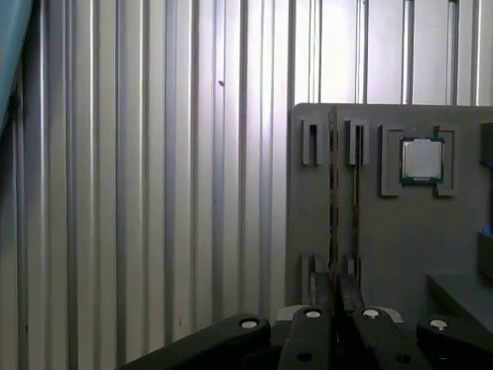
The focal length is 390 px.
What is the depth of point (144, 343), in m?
0.324
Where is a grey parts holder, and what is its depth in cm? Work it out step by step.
Location: (409, 231)
Edge pixels: (288, 211), (490, 215)
Size in the image = √((490 − 288)² + (215 − 211)²) = 202 px
True size ≈ 17.1 cm
Distance from the camera = focal length × true size ÷ size in the image = 390 × 17.1 ÷ 202 = 33.0 cm
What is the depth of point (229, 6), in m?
0.320
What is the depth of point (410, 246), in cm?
32.9
